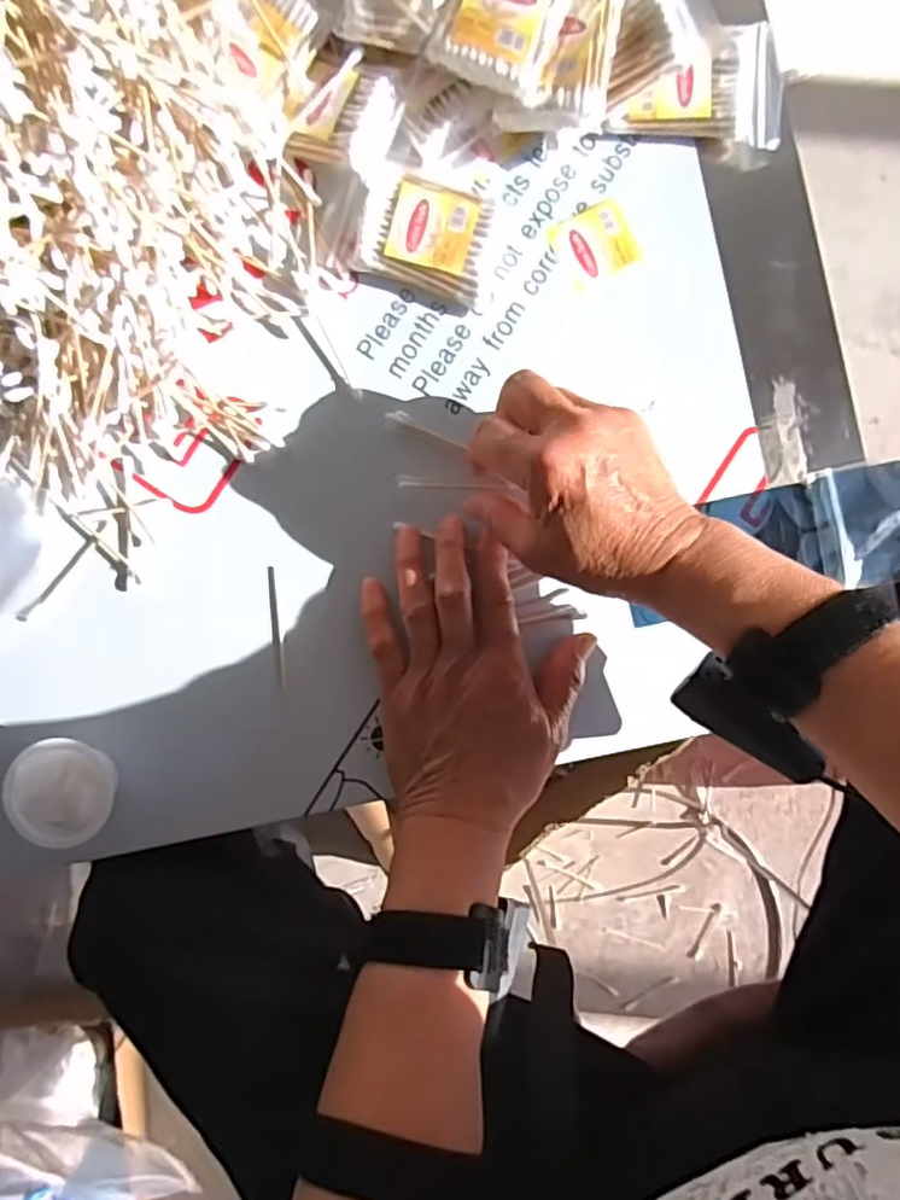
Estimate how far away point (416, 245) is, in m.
0.375
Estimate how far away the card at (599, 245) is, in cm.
39.3
